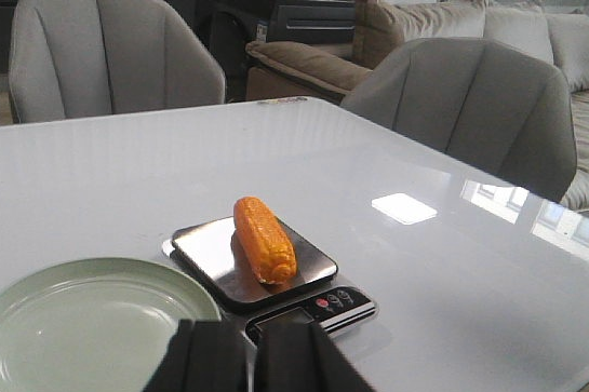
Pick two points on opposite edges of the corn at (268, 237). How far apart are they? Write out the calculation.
Physical size ≈ 4.2 cm
Edges: (243, 248), (283, 231)
Size in the image = √((283 − 243)² + (248 − 231)²) = 43 px
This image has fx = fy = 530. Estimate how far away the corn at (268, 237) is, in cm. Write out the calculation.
Depth = focal length × physical size ÷ size in the image = 530 × 4.2 ÷ 43 = 51.8 cm
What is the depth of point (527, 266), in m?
0.672
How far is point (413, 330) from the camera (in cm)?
53.5
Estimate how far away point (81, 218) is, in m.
0.639
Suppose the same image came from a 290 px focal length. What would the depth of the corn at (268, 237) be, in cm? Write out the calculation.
Depth = focal length × physical size ÷ size in the image = 290 × 4.2 ÷ 43 = 28.3 cm
